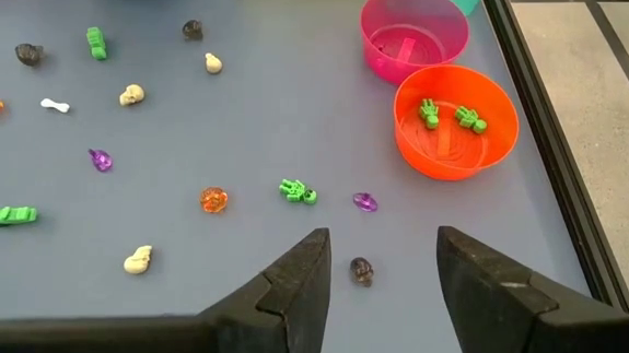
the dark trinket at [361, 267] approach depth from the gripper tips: 15.9 centimeters
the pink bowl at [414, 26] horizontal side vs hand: right
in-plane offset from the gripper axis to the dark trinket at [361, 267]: left 0.1 centimeters, down 11.1 centimeters
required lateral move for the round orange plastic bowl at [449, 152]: right
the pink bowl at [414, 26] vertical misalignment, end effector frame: up 8.8 centimeters
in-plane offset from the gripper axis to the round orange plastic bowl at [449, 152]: right 9.0 centimeters, down 3.8 centimeters
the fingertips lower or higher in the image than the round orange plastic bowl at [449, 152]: lower
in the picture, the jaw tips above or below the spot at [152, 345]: above
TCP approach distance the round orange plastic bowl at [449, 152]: 25.5 centimeters
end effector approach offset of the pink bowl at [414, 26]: 37.3 centimeters
